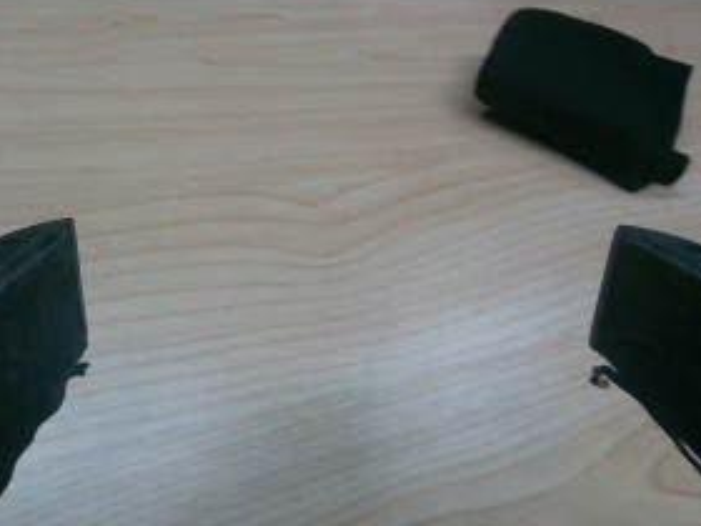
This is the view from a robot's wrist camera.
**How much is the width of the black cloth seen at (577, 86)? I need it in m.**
0.086 meters.

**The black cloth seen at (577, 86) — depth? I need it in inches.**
9.3 inches.

